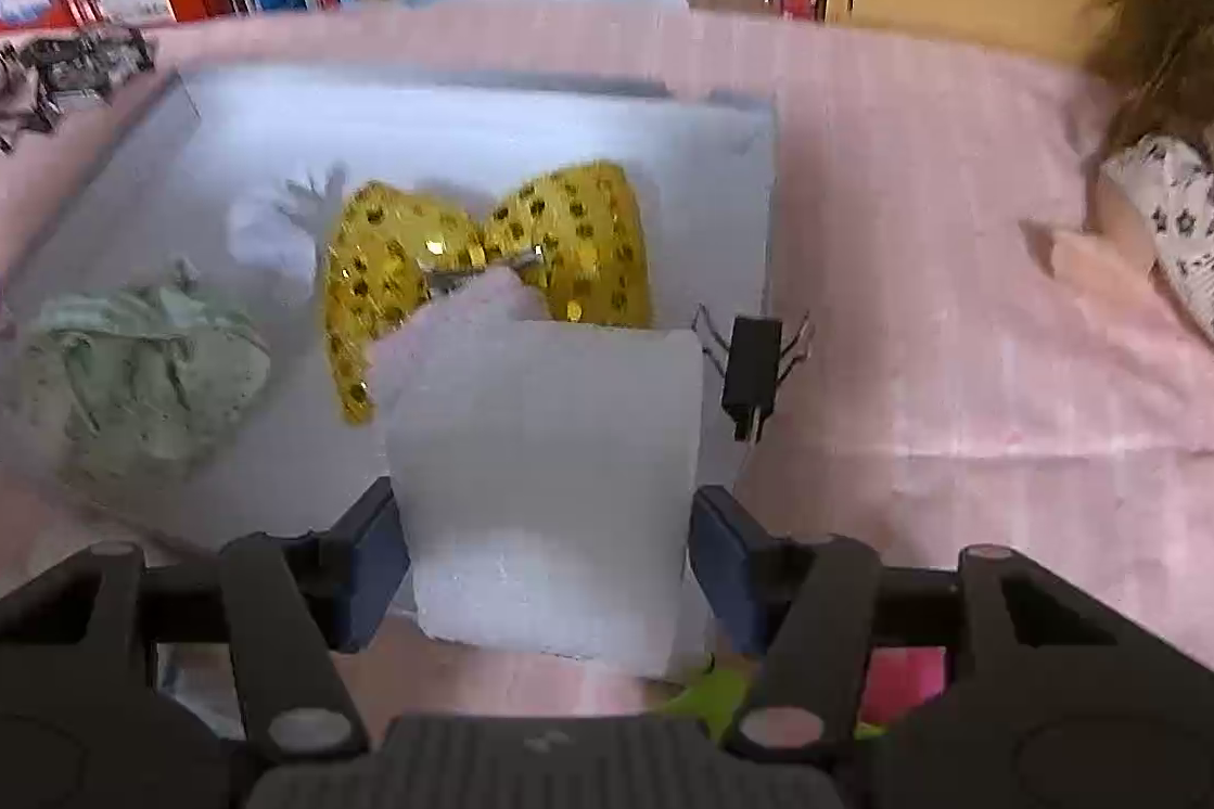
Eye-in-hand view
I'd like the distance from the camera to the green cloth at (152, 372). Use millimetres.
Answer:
228 millimetres
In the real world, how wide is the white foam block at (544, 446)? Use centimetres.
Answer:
4.6 centimetres
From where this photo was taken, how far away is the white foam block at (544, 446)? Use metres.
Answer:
0.122 metres
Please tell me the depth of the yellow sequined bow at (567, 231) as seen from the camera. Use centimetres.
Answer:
25.8 centimetres
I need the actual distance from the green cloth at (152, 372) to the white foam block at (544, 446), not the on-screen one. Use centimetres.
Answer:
16.2 centimetres
